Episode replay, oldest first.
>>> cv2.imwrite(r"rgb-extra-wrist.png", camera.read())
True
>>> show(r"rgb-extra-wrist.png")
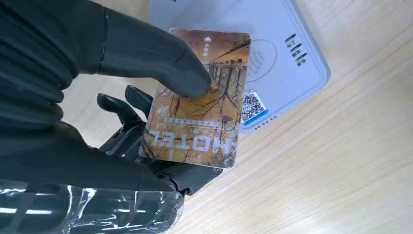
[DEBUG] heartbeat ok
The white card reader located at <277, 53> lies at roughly 158 mm from the camera.
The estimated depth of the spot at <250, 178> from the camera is 249 mm.
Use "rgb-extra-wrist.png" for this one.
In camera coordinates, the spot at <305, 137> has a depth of 219 mm.
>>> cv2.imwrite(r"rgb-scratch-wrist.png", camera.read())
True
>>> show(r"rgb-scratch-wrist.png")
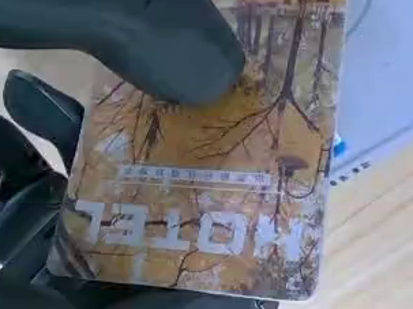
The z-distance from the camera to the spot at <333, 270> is 224 mm.
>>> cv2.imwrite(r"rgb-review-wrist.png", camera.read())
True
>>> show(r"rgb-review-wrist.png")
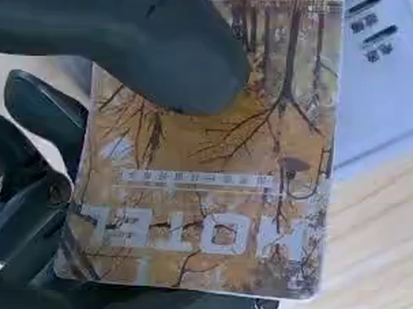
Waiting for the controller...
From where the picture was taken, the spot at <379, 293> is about 196 mm away.
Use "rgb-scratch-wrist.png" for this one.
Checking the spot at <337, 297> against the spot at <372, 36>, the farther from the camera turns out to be the spot at <337, 297>.
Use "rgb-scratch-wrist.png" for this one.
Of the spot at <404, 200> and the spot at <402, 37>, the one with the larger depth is the spot at <404, 200>.
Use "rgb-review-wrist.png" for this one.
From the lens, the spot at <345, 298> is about 200 mm away.
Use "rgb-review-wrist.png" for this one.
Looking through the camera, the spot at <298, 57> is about 119 mm away.
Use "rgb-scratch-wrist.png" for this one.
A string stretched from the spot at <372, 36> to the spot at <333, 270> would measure 101 mm.
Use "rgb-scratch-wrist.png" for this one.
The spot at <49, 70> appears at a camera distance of 185 mm.
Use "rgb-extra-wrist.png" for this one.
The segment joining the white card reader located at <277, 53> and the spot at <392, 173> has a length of 219 mm.
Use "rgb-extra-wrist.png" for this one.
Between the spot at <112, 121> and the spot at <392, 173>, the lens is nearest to the spot at <112, 121>.
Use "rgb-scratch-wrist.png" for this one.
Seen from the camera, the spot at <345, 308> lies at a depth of 234 mm.
